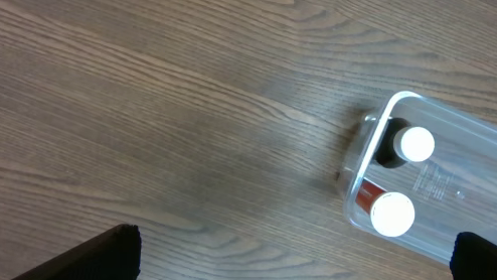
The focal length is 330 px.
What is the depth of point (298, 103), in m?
0.382
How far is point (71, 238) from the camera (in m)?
0.360
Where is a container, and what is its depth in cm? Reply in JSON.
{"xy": [487, 185], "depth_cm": 40.2}
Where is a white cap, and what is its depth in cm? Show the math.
Location: (392, 207)
Opposite edges: (392, 192), (392, 236)
Span in pixels = 236 − 192 = 44 px
Actual span ≈ 3.3 cm
Depth = focal length × actual span / span in pixels = 330 × 3.3 / 44 = 24.8 cm
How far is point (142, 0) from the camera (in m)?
0.367
